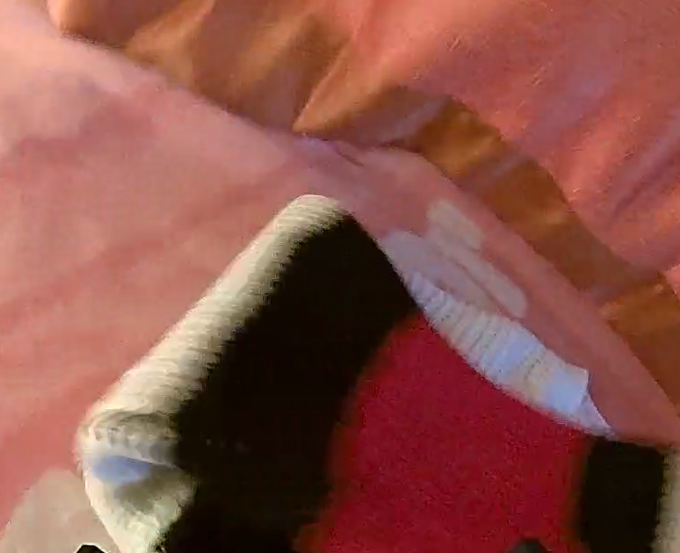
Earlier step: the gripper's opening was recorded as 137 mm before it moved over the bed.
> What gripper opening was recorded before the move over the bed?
137 mm
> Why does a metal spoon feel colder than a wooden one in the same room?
Metal conducts heat away from your hand faster than wood does.
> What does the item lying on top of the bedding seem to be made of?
It seems to be made of a soft knitted fabric.
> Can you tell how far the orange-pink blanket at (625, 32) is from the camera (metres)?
The depth is 0.220 m.
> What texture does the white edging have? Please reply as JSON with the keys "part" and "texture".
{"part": "white edging", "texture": "ribbed"}
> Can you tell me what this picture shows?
A knitted item in black, red and white with ribbed edges lies on rumpled pink fabric that has pale printed shapes, with more pink and orange fabric behind it.
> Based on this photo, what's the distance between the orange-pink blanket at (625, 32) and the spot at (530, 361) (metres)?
They're about 0.182 m apart.
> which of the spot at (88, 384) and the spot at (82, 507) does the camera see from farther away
Farther: the spot at (88, 384)
